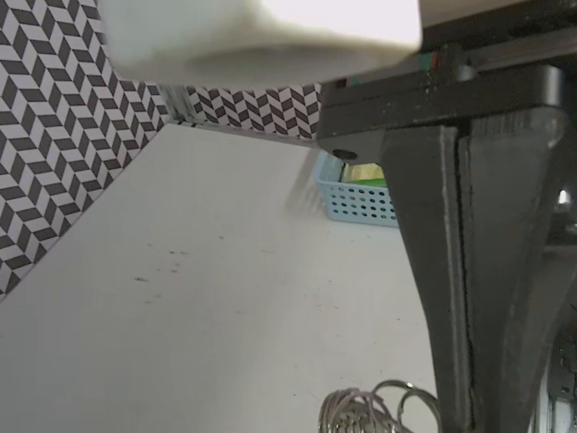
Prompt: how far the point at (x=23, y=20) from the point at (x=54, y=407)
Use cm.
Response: About 43.5 centimeters.

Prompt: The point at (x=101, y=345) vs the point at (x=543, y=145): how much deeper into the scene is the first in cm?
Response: About 58.4 centimeters.

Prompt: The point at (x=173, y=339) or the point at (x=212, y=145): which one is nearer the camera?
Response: The point at (x=173, y=339).

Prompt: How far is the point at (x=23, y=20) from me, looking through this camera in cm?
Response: About 67.8 centimeters.

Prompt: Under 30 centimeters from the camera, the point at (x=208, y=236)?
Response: Nope.

